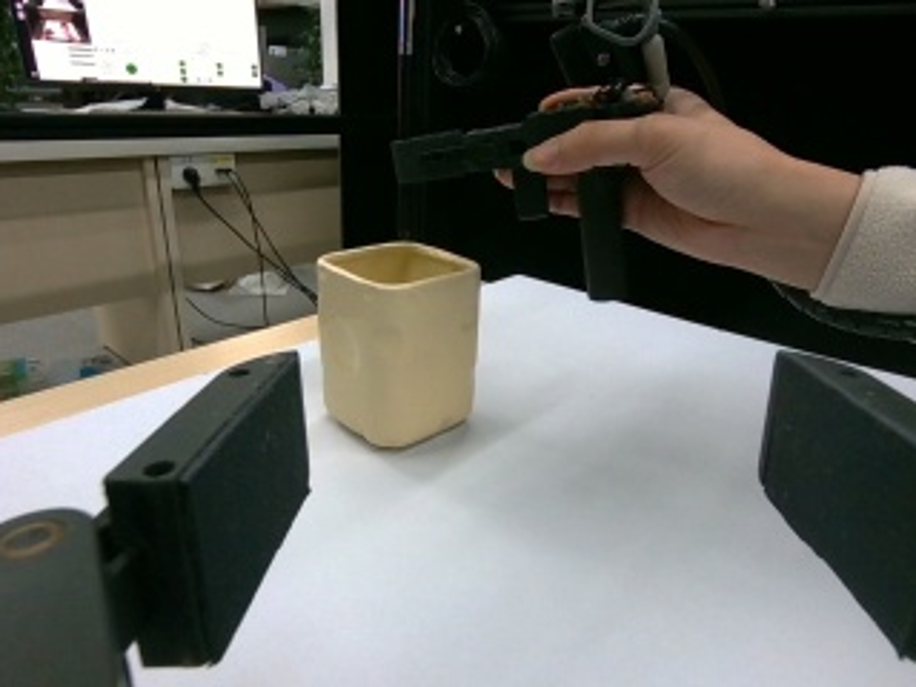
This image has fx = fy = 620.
If the monitor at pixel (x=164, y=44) tows the cup behind it, which way is the pair heading in the image, left or right?

Left

If a wiper moved rightward across the whole photo, which would it pass later, the monitor or the cup?

The cup

Compared with the monitor, does the cup need the focus ring turned more toward infinity?

No

